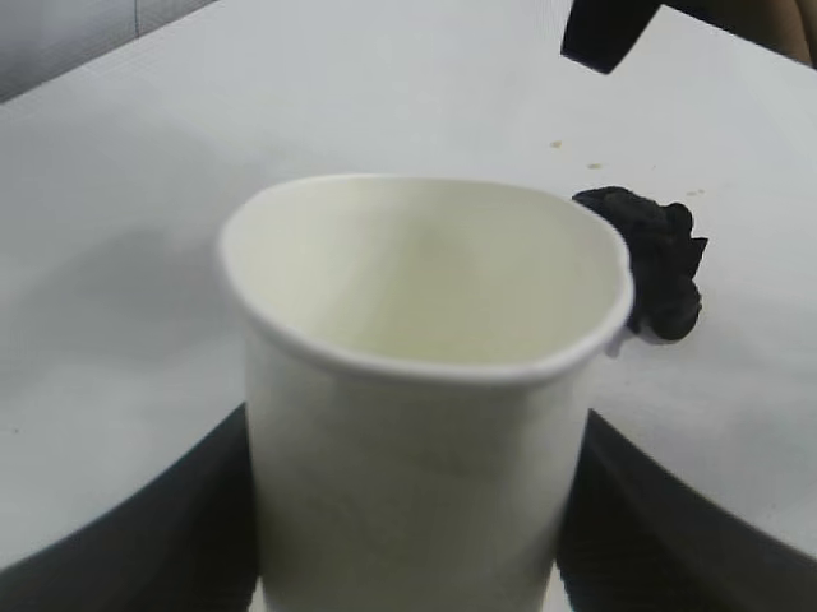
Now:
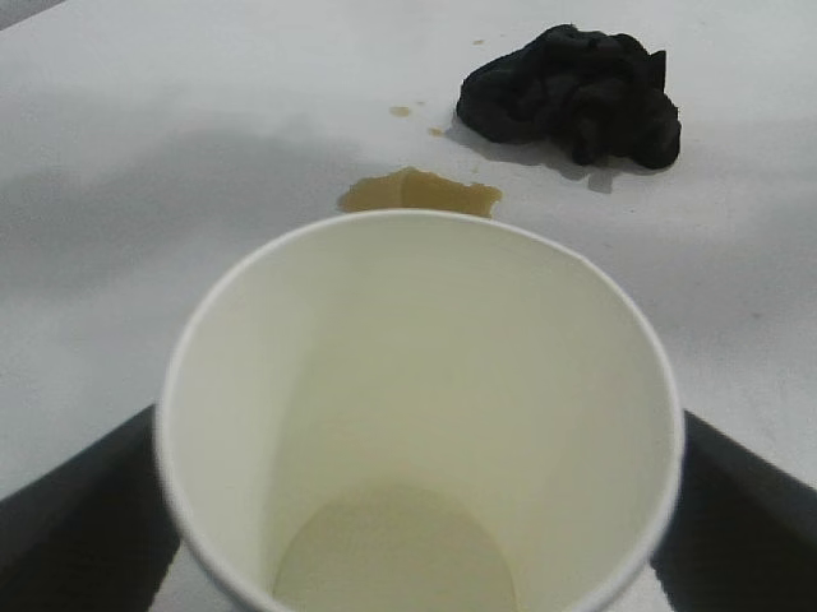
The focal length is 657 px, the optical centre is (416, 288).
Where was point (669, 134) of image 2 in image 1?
[686, 316]
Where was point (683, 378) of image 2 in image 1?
hidden
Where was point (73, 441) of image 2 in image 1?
hidden
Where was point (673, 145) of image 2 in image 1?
[687, 324]
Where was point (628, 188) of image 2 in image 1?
[635, 355]
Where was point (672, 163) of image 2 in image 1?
[682, 338]
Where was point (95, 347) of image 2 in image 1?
[160, 429]
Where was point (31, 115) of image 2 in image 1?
[149, 156]
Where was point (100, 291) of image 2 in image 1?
[173, 372]
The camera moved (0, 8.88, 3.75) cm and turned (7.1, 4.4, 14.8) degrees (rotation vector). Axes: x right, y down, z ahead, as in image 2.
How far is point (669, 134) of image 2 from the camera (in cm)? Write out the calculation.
Same point in image 1: (686, 316)
Lens distortion: small
With the camera's turn undone = (686, 316) rotated by (-7.1, -4.4, -14.8) degrees = (639, 333)
Parallax in y = 333 - 134 = 199 px
Pixels from centre = 333 - 288 = 45 px
Depth = (focal length * move down - pixels from centre * move ahead) / parallax = (657 * 8.88 - 45 * 3.75) / 199 = (5834.16 - 168.75) / 199 = 5665.41 / 199 = 28.5 cm
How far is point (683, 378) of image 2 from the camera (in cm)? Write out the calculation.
Same point in image 1: hidden, so can't triangulate
Estimated depth ~ 19.8 cm
